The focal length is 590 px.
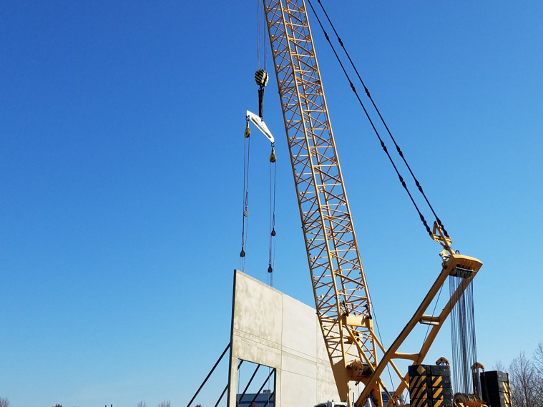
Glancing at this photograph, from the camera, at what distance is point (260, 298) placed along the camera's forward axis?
93.7 ft

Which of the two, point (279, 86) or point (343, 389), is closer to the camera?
point (343, 389)

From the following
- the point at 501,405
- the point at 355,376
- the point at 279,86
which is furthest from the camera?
the point at 279,86

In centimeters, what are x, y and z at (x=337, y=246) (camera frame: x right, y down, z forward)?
(334, 217, 2945)

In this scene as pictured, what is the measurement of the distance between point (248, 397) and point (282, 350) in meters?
38.4

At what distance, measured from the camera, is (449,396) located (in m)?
20.4

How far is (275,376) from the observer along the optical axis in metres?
29.3

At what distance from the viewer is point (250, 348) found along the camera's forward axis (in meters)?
26.6

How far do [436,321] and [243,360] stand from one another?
851 centimetres

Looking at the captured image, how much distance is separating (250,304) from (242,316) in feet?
3.74

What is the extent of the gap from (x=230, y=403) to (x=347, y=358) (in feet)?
19.9

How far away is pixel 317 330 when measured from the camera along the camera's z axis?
35177 mm

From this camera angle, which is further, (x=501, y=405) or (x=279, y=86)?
(x=279, y=86)

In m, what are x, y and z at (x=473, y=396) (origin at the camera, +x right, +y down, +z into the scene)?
(7.81, 7.48, 22.14)

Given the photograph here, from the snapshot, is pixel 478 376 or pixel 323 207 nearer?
pixel 478 376

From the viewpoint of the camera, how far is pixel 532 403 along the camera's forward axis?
47.9 metres

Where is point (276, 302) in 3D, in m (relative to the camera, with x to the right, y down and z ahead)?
(0.30, 5.06, 30.14)

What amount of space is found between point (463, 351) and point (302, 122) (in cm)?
1466

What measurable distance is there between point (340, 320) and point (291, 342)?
15.9 feet

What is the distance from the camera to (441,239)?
2446 centimetres

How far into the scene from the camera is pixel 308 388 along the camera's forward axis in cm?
3279

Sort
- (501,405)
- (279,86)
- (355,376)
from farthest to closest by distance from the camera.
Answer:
(279,86)
(355,376)
(501,405)

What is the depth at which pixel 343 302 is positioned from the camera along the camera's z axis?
28214 millimetres
